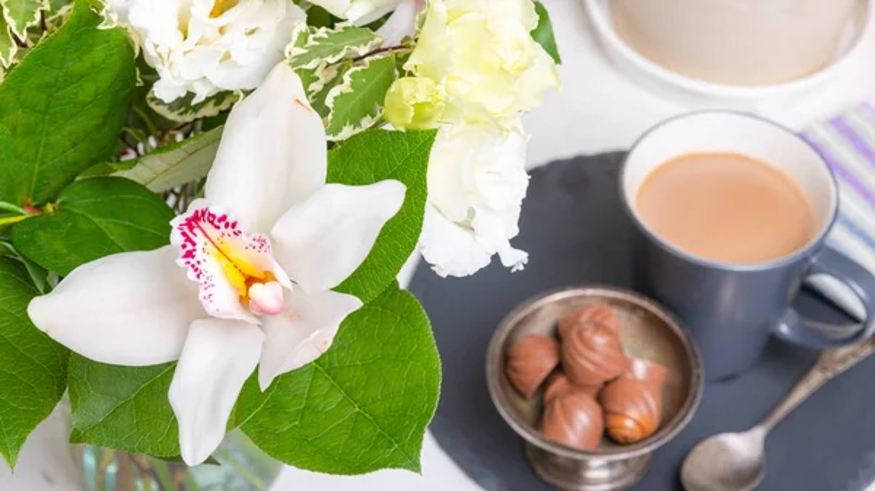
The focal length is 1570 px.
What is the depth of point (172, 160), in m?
0.447
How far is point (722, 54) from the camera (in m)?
0.737
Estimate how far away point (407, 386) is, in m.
0.439
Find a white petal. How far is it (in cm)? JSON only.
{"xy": [121, 309], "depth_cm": 40.4}
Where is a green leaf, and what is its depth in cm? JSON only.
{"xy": [353, 395], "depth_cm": 44.3}
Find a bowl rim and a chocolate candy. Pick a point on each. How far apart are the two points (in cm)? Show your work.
Bowl rim: at (565, 450), depth ≈ 59.1 cm
Chocolate candy: at (630, 410), depth ≈ 61.7 cm
Difference across the image ≈ 3.1 cm
Depth difference = 61.7 - 59.1 = 2.6 cm
Distance = √(difference across the image² + depth difference²) = √(3.1² + 2.6²) = 4.0 cm
